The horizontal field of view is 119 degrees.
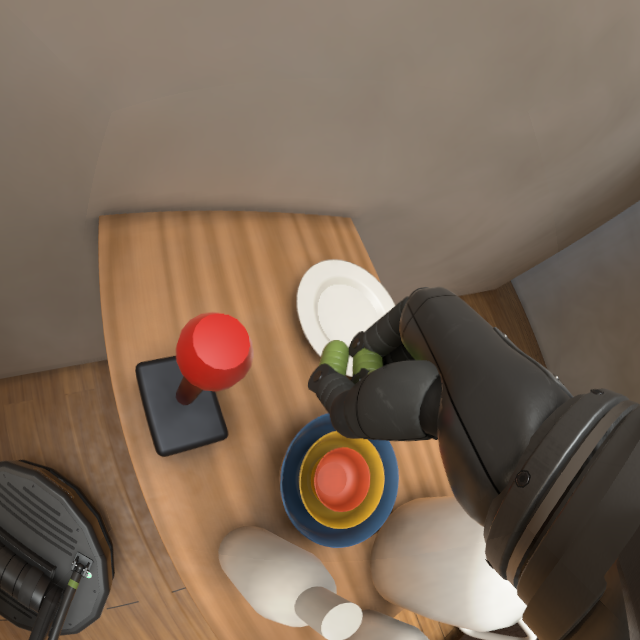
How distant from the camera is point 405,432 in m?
0.097

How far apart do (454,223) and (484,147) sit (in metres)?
0.365

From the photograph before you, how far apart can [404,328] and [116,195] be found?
0.429 meters

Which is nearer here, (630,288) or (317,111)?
(317,111)

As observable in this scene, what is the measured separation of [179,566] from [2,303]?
23.29 inches

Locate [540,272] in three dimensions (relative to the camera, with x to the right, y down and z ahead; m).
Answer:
(2.528, -0.544, 2.875)

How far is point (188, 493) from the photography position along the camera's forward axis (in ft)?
0.970

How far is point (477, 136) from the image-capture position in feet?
1.576

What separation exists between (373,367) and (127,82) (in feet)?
1.166

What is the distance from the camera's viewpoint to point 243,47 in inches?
8.88

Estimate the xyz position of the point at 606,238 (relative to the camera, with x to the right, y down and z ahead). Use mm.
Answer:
(3008, -856, 2156)

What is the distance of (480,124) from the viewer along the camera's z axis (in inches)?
17.55

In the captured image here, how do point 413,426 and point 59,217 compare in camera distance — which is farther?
point 59,217

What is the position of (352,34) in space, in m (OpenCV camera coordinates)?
(0.037, -0.324, 0.242)

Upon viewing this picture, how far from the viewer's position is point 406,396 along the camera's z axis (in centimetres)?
9.4

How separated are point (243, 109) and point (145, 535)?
1157 millimetres

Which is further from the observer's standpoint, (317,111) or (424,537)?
(317,111)

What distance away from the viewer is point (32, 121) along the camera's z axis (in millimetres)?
175

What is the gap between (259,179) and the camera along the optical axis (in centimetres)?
44.5

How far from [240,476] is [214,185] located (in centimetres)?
41.0

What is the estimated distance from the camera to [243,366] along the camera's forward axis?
0.142 m

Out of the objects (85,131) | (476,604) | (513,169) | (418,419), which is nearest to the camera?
(418,419)

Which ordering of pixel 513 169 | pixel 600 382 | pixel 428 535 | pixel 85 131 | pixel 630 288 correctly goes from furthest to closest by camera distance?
pixel 600 382, pixel 630 288, pixel 513 169, pixel 428 535, pixel 85 131
